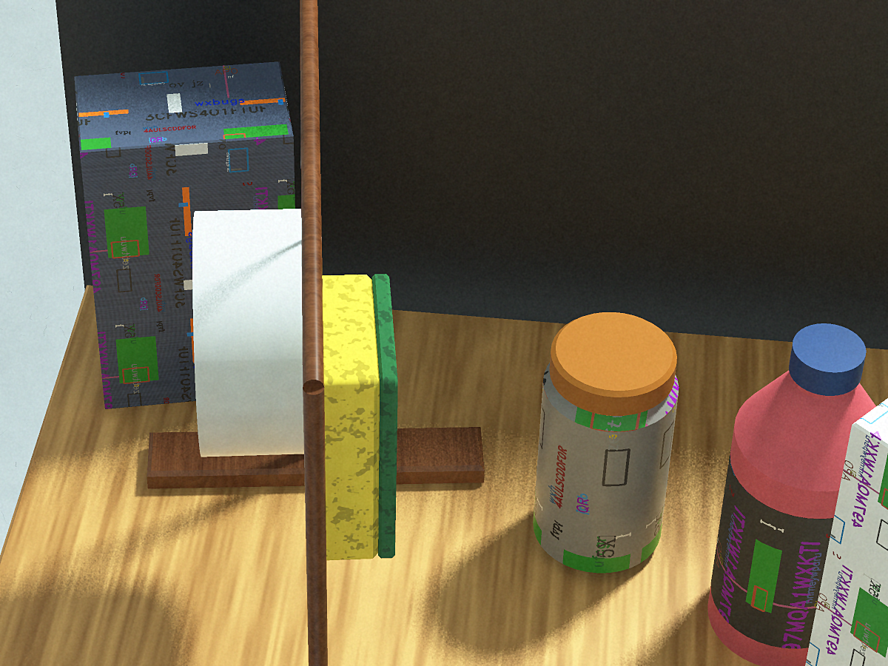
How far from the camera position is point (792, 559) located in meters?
1.000

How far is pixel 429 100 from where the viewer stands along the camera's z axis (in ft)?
3.848

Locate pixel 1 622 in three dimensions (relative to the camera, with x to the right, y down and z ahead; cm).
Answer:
(-19.9, 13.0, 105.7)

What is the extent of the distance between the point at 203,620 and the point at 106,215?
19.0 centimetres

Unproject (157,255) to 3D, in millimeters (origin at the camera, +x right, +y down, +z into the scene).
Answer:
(-134, -36, 1101)

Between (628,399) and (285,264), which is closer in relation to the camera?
(285,264)

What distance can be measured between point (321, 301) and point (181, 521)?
0.347 meters

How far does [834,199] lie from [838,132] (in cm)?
4.2

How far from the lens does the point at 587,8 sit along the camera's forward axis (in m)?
1.128

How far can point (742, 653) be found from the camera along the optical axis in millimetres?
1050

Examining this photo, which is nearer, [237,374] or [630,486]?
[237,374]

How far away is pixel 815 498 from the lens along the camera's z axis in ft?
3.197

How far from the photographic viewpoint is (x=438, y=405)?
1.170 meters

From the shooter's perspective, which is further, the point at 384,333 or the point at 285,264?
the point at 285,264

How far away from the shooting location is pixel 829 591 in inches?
29.90

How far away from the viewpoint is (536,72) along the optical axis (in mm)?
1156

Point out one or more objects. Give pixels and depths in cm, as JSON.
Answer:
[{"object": "bottle", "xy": [785, 498], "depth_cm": 97.9}]

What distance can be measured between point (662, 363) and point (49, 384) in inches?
55.78
